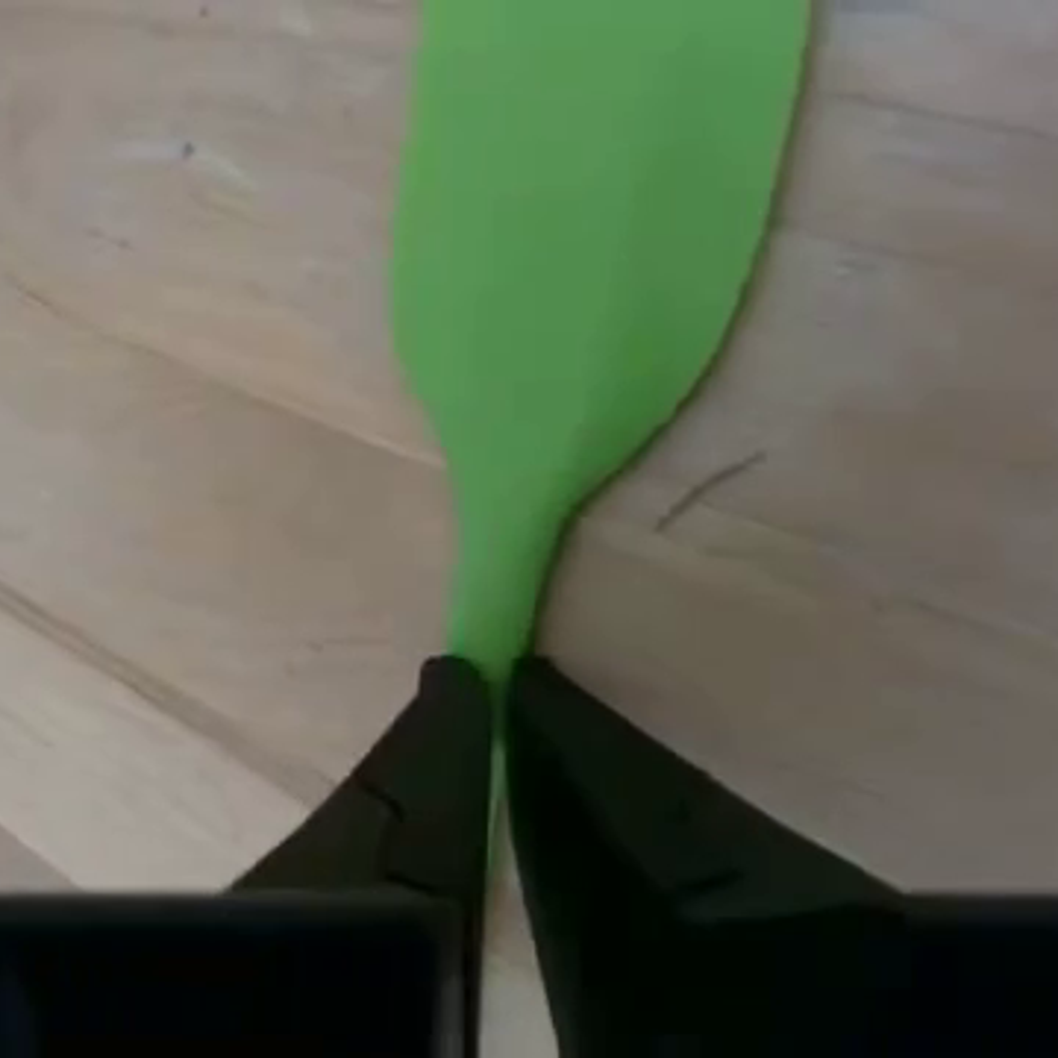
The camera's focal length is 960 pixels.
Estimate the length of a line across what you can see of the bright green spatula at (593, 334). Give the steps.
Physical span ≈ 3.4 cm
Edge pixels: (392, 307), (716, 351)
Span in the image = sqrt((716 - 392)^2 + (351 - 307)^2) = 327 px
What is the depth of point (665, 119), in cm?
8.6
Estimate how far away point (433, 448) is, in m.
0.107
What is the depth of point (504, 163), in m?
0.093
